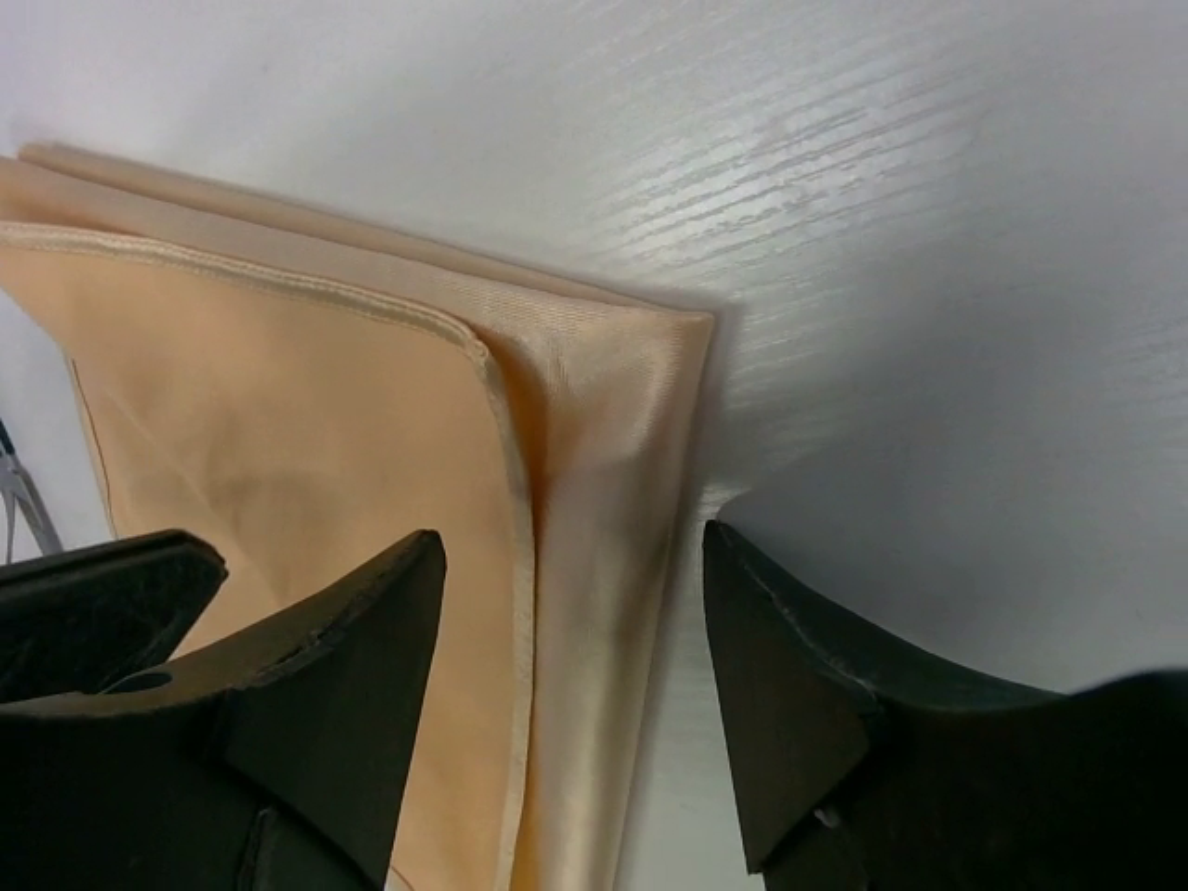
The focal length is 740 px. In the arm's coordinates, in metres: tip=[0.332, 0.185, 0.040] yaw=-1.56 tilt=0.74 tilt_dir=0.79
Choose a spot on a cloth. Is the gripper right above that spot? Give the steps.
Cloth: at (310, 385)
Going straight down, the gripper lands at: (603, 523)
Gap right in the picture: about -0.094 m
Gap up in the picture: about 0.018 m
Picture right, in the arm's axes = (cos(yaw), sin(yaw)) = (cos(-1.56), sin(-1.56)) = (0.011, -1.000)
Picture up, in the arm's axes = (-sin(yaw), cos(yaw)) = (1.000, 0.011)
Move = gap right * picture right + gap up * picture up = -0.094 * (0.011, -1.000) + 0.018 * (1.000, 0.011) = (0.017, 0.094) m
Goal = tip + move = (0.332, 0.185) + (0.017, 0.094) = (0.349, 0.279) m
Distance to move = sqrt(0.017^2 + 0.094^2) = 0.096 m
Lined up (within 0.02 m)? 0.096 >= 0.02, so no
